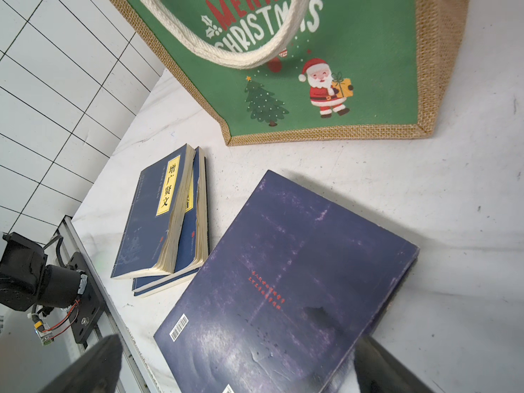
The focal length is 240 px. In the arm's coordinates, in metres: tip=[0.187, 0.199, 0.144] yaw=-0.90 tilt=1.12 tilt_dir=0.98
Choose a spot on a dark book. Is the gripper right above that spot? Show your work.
Dark book: pixel (292, 287)
Where the gripper would land: (317, 361)
Gap right in the image ≈ -0.010 m
Gap up in the image ≈ 0.050 m
Image right, in the arm's axes = (cos(yaw), sin(yaw)) = (cos(-0.90), sin(-0.90)) = (0.622, -0.783)
Image up, in the arm's axes = (-sin(yaw), cos(yaw)) = (0.783, 0.622)
Move = gap right × image right + gap up × image up = -0.010 × (0.622, -0.783) + 0.050 × (0.783, 0.622) = (0.033, 0.039) m
Target = tip + move = (0.187, 0.199) + (0.033, 0.039) = (0.220, 0.238) m
Distance to move = √(0.033² + 0.039²) = 0.051 m
Lined up (within 0.02 m)? 0.051 ≥ 0.02, so no
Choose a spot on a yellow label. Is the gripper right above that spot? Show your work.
Yellow label: pixel (172, 167)
Where the gripper would land: (317, 361)
Gap right in the image ≈ -0.178 m
Gap up in the image ≈ 0.245 m
Image right, in the arm's axes = (cos(yaw), sin(yaw)) = (cos(-0.90), sin(-0.90)) = (0.622, -0.783)
Image up, in the arm's axes = (-sin(yaw), cos(yaw)) = (0.783, 0.622)
Move = gap right × image right + gap up × image up = -0.178 × (0.622, -0.783) + 0.245 × (0.783, 0.622) = (0.081, 0.292) m
Target = tip + move = (0.187, 0.199) + (0.081, 0.292) = (0.268, 0.491) m
Distance to move = √(0.081² + 0.292²) = 0.303 m
Lined up (within 0.02 m)? 0.303 ≥ 0.02, so no
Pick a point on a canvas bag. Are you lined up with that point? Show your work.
Canvas bag: pixel (356, 77)
Where the gripper would land: (317, 361)
Gap right in the image ≈ 0.080 m
Gap up in the image ≈ 0.191 m
Image right, in the arm's axes = (cos(yaw), sin(yaw)) = (cos(-0.90), sin(-0.90)) = (0.622, -0.783)
Image up, in the arm's axes = (-sin(yaw), cos(yaw)) = (0.783, 0.622)
Move = gap right × image right + gap up × image up = 0.080 × (0.622, -0.783) + 0.191 × (0.783, 0.622) = (0.199, 0.056) m
Target = tip + move = (0.187, 0.199) + (0.199, 0.056) = (0.386, 0.255) m
Distance to move = √(0.199² + 0.056²) = 0.207 m
Lined up (within 0.02 m)? 0.207 ≥ 0.02, so no
